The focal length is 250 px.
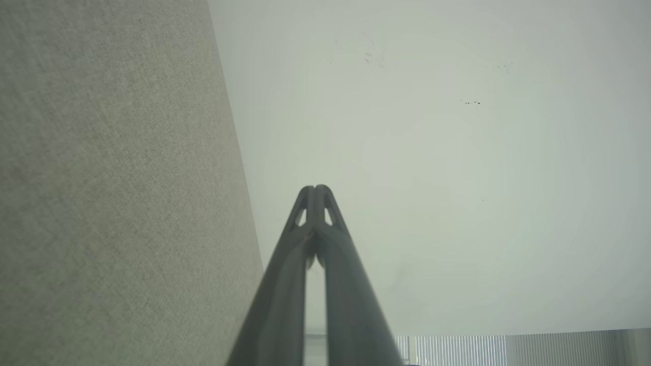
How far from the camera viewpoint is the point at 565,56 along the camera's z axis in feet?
1.57

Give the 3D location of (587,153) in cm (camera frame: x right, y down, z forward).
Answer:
(63.3, -4.9, 57.0)

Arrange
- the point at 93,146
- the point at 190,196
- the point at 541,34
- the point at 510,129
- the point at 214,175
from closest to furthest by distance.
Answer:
the point at 93,146, the point at 190,196, the point at 214,175, the point at 541,34, the point at 510,129

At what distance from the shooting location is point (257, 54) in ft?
1.72

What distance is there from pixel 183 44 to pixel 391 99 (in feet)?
1.42

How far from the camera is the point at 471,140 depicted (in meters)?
0.58

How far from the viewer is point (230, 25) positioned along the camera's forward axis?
0.50 metres

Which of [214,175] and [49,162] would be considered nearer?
[49,162]

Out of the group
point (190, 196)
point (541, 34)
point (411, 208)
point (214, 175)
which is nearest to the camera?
point (190, 196)

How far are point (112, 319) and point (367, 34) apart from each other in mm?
562

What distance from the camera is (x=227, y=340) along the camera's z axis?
1.154 ft

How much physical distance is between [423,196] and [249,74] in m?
0.53

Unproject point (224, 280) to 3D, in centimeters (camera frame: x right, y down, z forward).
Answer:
(-13.7, 14.8, 34.1)

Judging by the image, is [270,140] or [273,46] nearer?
[273,46]

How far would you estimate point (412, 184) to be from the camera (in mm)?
653

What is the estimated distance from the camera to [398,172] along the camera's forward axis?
25.26 inches

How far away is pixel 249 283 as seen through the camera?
1.513ft

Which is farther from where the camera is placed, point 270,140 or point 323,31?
point 270,140

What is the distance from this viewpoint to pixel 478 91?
20.86 inches

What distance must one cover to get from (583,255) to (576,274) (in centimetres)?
9.0

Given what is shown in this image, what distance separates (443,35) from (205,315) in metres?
0.61

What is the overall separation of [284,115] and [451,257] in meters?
0.65

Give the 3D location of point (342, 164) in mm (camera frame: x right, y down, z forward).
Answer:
(48, -24, 668)
